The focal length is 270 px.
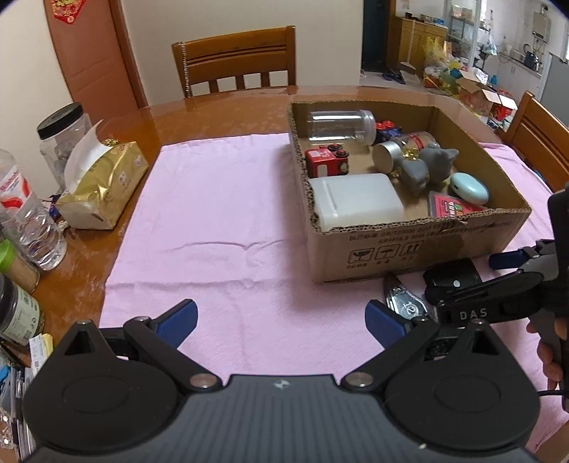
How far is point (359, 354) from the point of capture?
0.200 meters

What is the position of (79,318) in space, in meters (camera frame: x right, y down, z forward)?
(-0.230, 0.089, 0.226)

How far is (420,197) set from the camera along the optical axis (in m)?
0.285

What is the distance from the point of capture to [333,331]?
0.215m

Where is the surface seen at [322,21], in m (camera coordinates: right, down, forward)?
(0.301, -1.593, 1.431)

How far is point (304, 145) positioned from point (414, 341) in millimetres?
335

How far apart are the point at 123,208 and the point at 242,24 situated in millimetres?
1877

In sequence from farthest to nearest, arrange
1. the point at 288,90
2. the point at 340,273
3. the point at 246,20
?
the point at 246,20 > the point at 288,90 > the point at 340,273

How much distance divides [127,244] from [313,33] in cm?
200.5

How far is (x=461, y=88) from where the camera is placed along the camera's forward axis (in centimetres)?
222.3

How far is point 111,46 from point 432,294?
2221 mm

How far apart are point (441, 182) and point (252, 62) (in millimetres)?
688

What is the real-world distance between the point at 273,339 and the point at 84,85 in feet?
5.802

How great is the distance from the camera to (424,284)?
234 mm

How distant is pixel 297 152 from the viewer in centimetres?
25.7

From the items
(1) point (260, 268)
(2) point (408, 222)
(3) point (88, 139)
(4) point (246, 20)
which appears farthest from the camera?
(4) point (246, 20)

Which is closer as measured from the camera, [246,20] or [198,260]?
[198,260]

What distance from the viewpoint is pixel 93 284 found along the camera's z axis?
0.254 m

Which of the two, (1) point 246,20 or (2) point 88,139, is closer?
(2) point 88,139

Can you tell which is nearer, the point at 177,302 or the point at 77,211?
the point at 177,302

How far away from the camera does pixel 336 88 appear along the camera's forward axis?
547 millimetres

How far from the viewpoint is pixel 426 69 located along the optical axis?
2658mm

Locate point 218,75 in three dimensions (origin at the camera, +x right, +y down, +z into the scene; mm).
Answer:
(-200, -519, 704)
